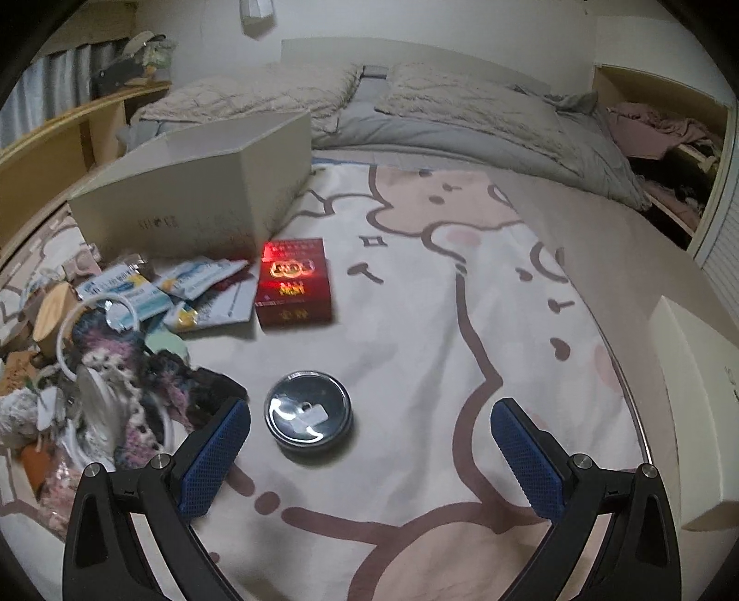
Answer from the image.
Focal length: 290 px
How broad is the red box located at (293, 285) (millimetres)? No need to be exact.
55 millimetres
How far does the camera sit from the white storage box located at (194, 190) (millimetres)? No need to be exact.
209 millimetres
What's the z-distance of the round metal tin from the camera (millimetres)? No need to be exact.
143 millimetres
